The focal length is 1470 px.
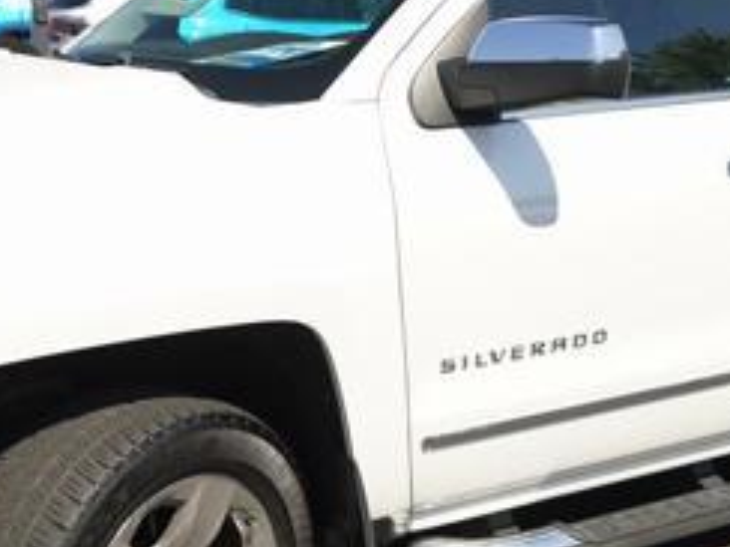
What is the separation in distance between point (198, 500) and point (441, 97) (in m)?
1.01

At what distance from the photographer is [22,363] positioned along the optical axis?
2810 mm

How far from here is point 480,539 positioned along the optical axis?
3.50 meters

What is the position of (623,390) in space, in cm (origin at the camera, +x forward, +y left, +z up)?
(353, -62, -28)

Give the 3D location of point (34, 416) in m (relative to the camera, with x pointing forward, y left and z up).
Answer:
(2.99, 0.67, -0.29)

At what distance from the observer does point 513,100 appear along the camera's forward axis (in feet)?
10.3

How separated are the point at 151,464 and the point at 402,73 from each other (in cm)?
101

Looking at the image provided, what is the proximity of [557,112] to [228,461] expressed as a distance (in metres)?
1.12

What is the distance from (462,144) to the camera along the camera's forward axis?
10.6 feet

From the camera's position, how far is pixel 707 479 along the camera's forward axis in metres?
3.93

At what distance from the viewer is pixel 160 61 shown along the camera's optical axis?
12.1 ft

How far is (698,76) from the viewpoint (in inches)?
146

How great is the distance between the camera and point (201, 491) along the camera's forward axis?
9.93ft

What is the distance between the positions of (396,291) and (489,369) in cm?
32

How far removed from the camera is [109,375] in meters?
3.02

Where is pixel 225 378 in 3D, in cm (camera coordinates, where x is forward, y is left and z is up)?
(324, 31, -23)
